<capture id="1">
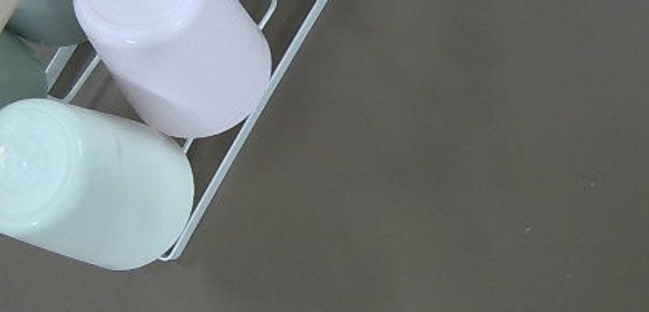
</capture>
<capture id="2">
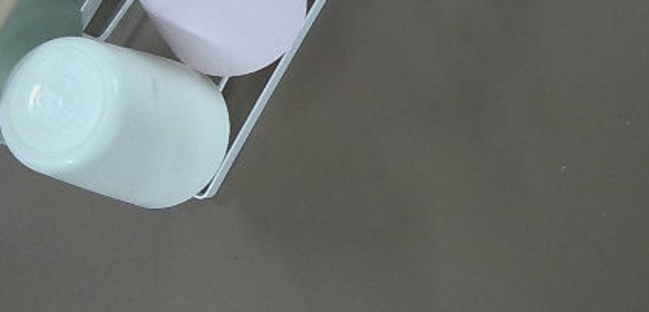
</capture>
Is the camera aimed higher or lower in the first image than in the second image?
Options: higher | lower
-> higher
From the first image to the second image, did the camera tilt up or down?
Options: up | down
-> down
